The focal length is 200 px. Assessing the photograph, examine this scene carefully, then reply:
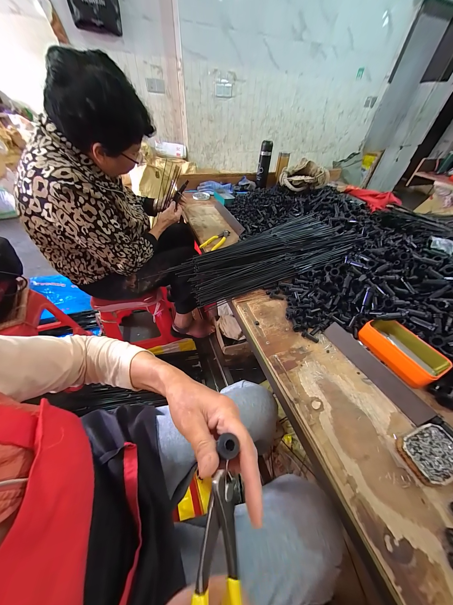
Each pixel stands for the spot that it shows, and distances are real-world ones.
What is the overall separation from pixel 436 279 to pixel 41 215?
3.627ft

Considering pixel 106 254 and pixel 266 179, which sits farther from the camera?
pixel 266 179

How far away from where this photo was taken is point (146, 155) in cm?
181.0

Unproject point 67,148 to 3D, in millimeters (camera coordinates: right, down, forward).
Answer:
(-420, -407, 518)

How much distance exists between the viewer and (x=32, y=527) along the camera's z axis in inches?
5.91

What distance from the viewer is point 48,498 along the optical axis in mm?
164

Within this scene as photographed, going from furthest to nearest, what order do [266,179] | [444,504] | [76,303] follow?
[76,303] > [266,179] > [444,504]

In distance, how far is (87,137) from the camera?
0.48m

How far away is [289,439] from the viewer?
919 mm

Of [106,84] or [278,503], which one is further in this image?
[106,84]

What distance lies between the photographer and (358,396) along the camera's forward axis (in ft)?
1.22

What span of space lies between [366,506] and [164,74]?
9.693 feet

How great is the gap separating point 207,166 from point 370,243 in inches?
95.82

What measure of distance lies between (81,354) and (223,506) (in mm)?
307

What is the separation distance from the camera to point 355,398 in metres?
0.37

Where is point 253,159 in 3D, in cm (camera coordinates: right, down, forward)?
(32.2, -168.6, 231.7)

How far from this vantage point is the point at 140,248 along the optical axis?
2.373 ft

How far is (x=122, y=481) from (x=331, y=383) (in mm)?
411

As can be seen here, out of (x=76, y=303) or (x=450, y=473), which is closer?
(x=450, y=473)

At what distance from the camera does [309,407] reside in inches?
13.90

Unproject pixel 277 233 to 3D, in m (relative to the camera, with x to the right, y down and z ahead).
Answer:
(0.177, -0.240, 0.684)

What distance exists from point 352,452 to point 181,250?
0.81 meters

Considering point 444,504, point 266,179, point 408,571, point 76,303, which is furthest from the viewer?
point 76,303
